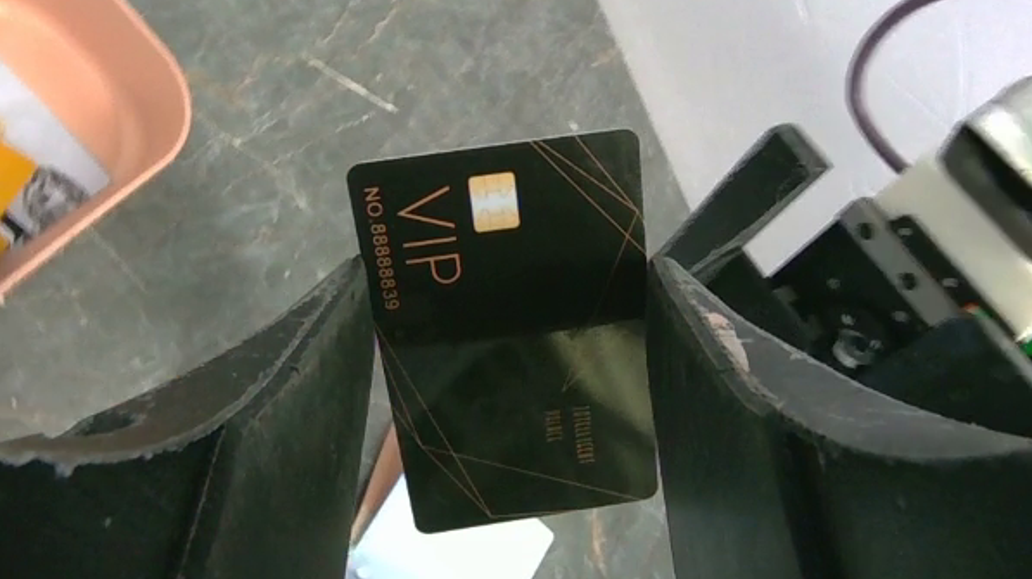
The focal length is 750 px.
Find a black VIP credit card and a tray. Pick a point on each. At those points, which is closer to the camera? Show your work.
Black VIP credit card: at (500, 229), depth ≈ 13.5 cm
Tray: at (37, 0), depth ≈ 29.6 cm
Comparison: 13.5 < 29.6
Closer to the camera: black VIP credit card
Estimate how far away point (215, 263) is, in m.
0.333
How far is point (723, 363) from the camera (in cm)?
9.2
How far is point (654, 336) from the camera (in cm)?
13.5
